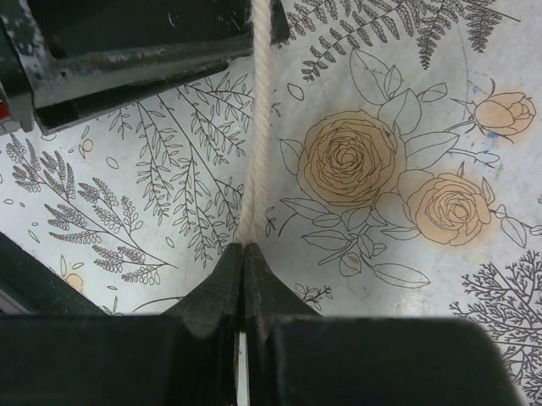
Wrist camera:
The camera is separated from the point at column 445, row 222 by 14.1cm.
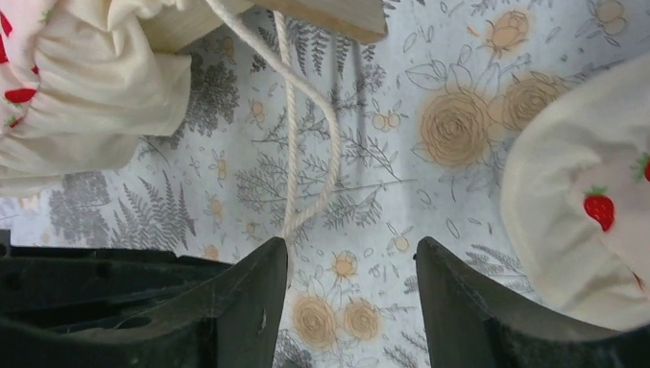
The camera is separated from the point at column 56, row 159 by 30.5cm.
